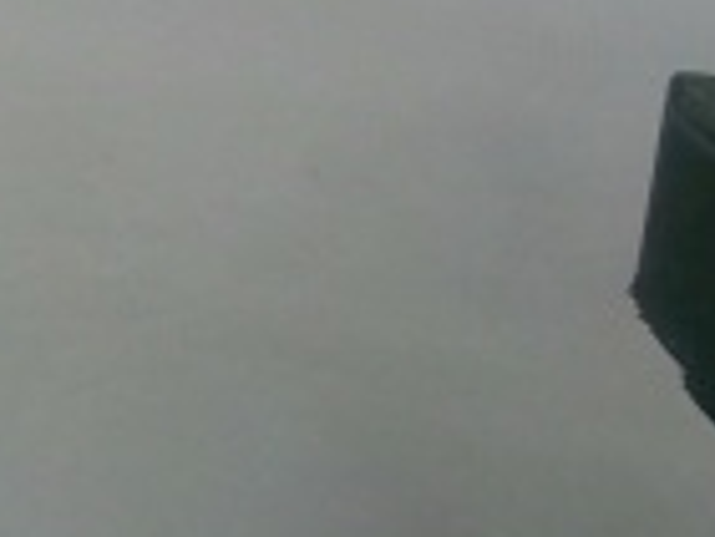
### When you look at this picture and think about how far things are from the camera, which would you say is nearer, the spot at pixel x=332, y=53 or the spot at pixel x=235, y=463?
the spot at pixel x=235, y=463

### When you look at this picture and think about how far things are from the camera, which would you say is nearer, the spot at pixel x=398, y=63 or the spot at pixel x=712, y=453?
the spot at pixel x=712, y=453

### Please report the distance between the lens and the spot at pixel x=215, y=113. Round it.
6 inches

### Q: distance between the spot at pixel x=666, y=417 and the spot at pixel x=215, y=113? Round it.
3 inches

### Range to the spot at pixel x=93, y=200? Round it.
6 inches

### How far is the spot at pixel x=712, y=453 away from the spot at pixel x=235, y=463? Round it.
2 inches

